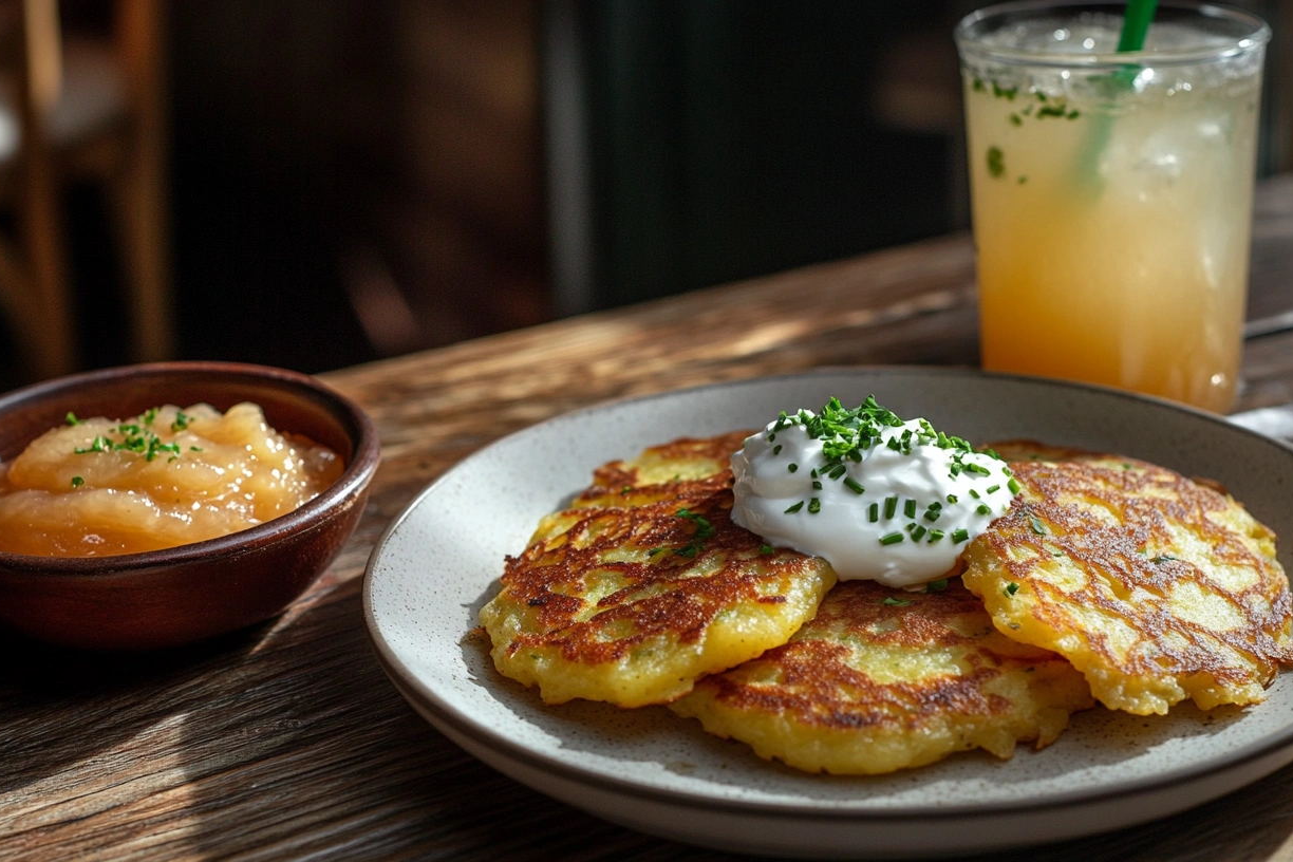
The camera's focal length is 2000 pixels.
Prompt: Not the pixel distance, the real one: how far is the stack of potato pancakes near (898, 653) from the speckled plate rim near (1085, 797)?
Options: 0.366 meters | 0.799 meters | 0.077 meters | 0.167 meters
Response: 0.077 meters

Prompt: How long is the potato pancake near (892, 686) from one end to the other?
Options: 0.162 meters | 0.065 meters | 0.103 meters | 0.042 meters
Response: 0.103 meters

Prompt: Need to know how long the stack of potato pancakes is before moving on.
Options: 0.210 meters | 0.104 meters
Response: 0.210 meters

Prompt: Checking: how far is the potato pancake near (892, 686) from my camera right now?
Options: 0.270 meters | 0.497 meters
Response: 0.497 meters

